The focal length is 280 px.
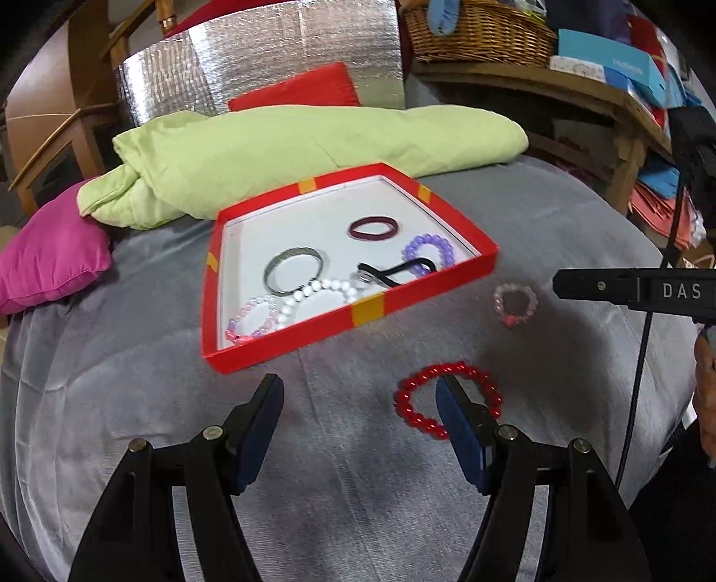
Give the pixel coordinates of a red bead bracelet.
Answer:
(415,384)

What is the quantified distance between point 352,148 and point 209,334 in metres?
0.34

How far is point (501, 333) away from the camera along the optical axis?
0.20m

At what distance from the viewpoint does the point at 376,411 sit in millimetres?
170

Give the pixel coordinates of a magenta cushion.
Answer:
(49,255)

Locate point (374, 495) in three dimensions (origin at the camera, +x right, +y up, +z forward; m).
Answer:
(0.010, -0.110, 0.134)

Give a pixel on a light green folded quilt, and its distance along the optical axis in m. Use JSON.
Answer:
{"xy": [291, 151], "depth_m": 0.350}

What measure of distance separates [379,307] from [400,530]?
0.16m

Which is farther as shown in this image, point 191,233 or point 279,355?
point 191,233

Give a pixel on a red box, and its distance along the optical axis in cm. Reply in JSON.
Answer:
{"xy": [286, 347], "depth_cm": 20.8}

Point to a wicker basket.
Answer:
(483, 32)

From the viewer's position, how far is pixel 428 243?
0.27 metres

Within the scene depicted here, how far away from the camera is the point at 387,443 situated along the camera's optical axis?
0.508 ft

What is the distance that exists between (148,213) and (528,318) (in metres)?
0.53

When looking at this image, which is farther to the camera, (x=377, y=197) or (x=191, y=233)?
(x=191, y=233)

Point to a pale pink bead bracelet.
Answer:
(514, 305)

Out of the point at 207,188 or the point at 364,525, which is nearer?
the point at 364,525

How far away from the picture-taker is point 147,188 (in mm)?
305

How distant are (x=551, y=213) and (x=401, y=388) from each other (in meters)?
0.35

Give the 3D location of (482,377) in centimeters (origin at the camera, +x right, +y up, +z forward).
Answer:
(8.5, -4.8, 16.9)

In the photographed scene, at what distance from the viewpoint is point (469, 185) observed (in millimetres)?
387

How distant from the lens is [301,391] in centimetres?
18.7

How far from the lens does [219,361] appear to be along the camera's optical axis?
194mm
